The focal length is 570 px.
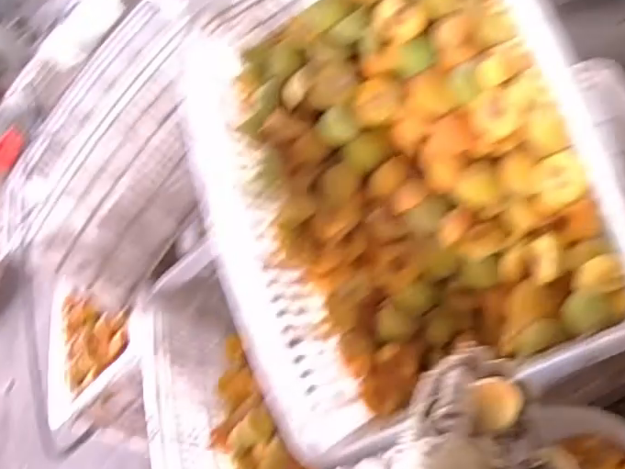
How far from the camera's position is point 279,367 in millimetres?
536

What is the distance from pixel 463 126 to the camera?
21.84 inches

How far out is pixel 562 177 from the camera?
1.605ft

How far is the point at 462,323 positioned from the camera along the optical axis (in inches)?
24.31

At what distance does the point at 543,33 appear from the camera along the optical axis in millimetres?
465

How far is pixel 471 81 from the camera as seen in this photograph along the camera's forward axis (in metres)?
0.53

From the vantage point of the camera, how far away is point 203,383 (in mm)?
1001

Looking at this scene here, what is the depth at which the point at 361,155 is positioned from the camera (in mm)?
622

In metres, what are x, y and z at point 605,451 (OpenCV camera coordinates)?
(0.325, 0.246, 0.541)

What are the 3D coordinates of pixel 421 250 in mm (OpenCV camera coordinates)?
(120, 18, 608)

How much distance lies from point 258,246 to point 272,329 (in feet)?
0.31

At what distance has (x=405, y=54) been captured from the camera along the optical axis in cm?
57.6

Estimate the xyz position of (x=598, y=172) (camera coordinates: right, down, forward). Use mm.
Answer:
(239, -60, 438)

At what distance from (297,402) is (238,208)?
0.679 feet
